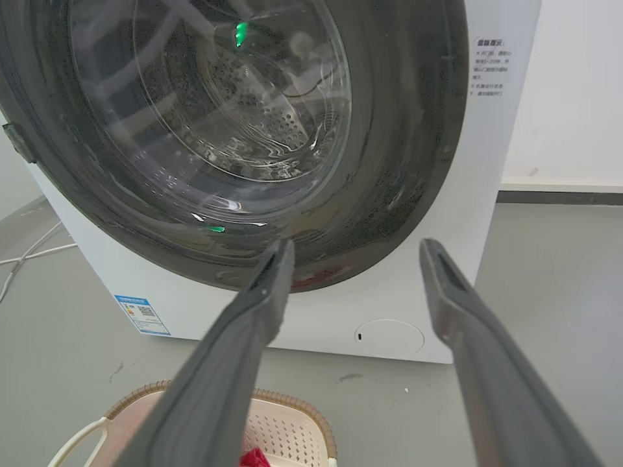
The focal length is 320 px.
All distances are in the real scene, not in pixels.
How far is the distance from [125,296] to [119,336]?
0.587 feet

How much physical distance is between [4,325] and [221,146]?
813 millimetres

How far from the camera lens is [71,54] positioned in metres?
0.360

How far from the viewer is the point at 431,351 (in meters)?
0.532

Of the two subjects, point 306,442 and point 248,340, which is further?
point 306,442

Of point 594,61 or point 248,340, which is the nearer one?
point 248,340

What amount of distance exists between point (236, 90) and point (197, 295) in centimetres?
35.4

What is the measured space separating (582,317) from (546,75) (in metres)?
0.583

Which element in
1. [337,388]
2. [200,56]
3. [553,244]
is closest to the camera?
[200,56]

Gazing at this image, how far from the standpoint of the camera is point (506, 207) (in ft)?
3.058

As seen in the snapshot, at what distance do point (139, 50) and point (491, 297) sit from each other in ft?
2.444

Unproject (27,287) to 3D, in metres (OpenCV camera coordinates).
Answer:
(-0.781, 0.148, 0.950)

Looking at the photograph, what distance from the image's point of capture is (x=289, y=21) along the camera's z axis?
31.0cm

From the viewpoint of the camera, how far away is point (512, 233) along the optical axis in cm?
83.2

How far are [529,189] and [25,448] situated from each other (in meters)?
1.281

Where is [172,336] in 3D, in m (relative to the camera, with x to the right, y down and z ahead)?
(-0.285, 0.213, 0.694)

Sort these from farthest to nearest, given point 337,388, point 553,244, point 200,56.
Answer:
point 553,244, point 337,388, point 200,56

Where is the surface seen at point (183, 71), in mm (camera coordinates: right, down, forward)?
(-149, -190, 388)

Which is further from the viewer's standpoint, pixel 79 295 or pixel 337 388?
pixel 79 295

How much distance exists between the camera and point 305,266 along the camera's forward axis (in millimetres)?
418

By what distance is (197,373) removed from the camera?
0.241 feet

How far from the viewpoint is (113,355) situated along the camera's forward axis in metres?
0.711

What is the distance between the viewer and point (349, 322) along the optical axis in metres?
0.530
